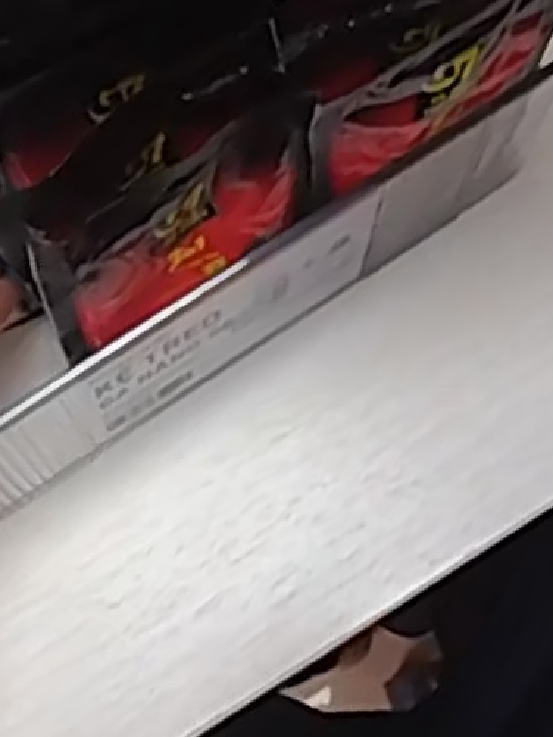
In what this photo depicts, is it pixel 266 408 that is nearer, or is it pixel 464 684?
pixel 266 408

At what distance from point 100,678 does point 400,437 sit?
0.320 feet

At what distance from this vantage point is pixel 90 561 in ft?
0.967

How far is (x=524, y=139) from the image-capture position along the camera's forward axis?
32.8cm

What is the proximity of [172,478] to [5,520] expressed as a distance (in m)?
0.045

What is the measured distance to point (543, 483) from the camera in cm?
30.0

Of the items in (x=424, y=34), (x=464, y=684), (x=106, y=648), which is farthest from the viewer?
(x=464, y=684)

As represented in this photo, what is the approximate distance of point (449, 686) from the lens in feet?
1.692

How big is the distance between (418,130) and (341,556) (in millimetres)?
110

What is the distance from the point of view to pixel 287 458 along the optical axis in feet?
0.996

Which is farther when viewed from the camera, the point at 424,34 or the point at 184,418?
the point at 184,418

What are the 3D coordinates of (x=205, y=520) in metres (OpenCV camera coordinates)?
(-0.019, 0.039, 0.298)

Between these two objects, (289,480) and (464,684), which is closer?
(289,480)

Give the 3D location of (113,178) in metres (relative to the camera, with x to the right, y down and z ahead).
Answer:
(-0.033, -0.038, 0.225)

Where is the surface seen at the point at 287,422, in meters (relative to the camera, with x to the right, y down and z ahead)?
(0.003, 0.014, 0.308)

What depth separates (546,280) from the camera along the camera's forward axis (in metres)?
0.322

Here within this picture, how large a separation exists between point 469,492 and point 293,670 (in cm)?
6.3

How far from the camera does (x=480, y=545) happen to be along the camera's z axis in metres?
0.295

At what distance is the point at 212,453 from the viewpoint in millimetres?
304

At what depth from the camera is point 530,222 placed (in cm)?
32.5

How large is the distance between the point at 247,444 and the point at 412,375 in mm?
49

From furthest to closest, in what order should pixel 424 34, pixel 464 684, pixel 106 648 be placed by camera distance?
pixel 464 684, pixel 106 648, pixel 424 34

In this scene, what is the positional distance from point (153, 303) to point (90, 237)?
0.131 feet
